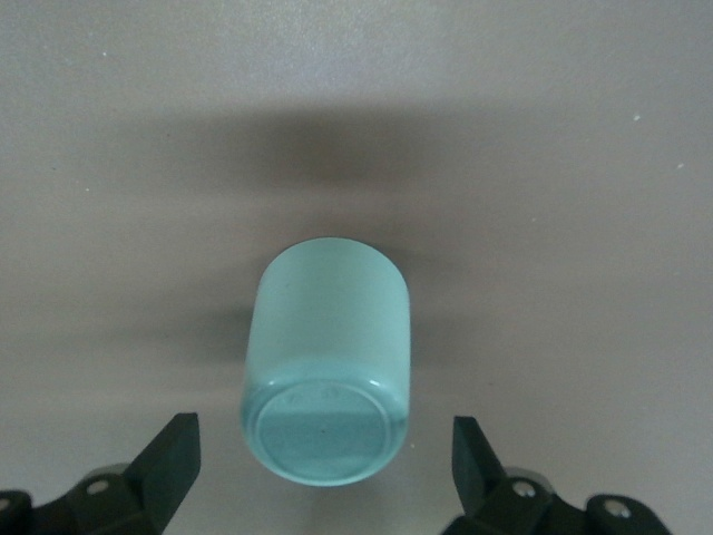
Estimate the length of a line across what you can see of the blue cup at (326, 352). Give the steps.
Physical size ≈ 10.2 cm
Opposite edges: (322, 485), (330, 238)
Size in pixels = sqrt((330 - 322)^2 + (485 - 238)^2) = 247 px
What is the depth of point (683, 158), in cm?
18.8
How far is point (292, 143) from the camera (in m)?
0.182
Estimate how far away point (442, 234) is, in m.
0.201
